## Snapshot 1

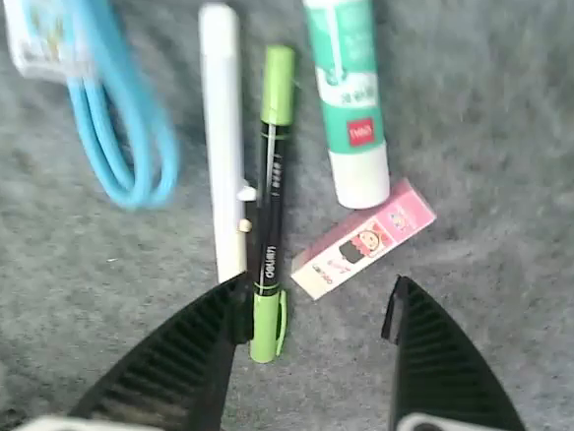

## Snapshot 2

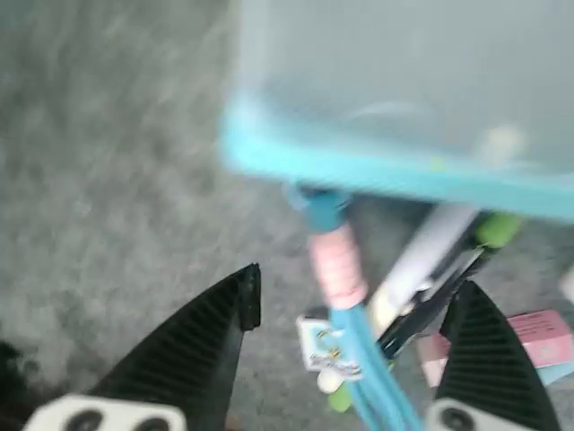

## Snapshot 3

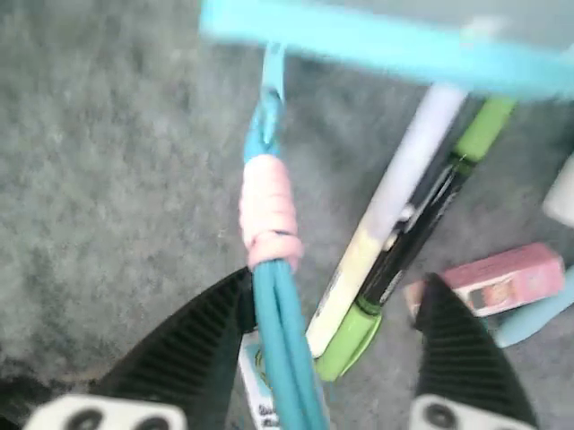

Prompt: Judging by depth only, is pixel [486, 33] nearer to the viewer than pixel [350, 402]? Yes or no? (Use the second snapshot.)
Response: Yes.

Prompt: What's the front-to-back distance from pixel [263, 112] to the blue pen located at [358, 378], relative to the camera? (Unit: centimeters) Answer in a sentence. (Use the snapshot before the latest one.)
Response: Measured from the camera, the blue pen located at [358, 378] sits behind pixel [263, 112] by 4.4 cm.

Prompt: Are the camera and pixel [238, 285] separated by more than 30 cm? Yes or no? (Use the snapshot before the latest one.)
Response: No.

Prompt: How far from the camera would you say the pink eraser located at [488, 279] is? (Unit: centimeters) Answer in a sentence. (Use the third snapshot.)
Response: The distance between the camera and the pink eraser located at [488, 279] comes out to 15.9 cm.

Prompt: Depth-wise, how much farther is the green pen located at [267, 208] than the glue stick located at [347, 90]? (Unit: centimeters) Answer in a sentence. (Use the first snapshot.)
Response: The green pen located at [267, 208] is more remote from the camera than the glue stick located at [347, 90] by 3.0 cm.

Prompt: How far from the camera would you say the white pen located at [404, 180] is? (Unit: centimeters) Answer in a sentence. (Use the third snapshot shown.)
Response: The camera sees the white pen located at [404, 180] at a depth of 14.5 cm.

